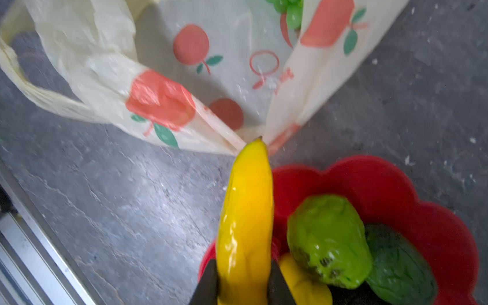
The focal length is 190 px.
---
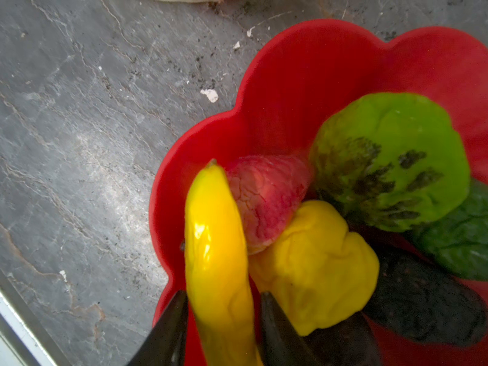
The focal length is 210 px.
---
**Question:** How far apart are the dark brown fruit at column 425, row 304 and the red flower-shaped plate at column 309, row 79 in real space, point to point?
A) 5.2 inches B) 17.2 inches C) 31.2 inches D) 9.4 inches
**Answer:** A

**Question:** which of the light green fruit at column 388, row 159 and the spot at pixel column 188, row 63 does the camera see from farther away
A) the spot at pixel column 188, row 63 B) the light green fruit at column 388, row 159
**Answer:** A

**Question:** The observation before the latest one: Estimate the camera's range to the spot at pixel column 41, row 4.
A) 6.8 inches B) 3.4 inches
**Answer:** A

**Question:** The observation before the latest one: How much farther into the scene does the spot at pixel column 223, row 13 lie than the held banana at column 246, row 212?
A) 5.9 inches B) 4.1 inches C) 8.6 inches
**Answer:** A

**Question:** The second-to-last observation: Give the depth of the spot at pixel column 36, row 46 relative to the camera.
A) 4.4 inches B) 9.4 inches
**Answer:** B

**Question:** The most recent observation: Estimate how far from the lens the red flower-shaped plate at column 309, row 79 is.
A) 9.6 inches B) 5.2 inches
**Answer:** B

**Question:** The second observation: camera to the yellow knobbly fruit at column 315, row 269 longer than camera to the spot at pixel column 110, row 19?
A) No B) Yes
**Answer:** A

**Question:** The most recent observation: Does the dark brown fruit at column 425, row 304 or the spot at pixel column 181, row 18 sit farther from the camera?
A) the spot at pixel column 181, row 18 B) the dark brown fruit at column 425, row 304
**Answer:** A

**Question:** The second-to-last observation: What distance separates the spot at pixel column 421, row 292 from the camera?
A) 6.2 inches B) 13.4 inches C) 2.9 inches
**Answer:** A

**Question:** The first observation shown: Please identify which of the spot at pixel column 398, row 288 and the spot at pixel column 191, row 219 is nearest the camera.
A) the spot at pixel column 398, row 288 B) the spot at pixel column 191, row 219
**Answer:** A

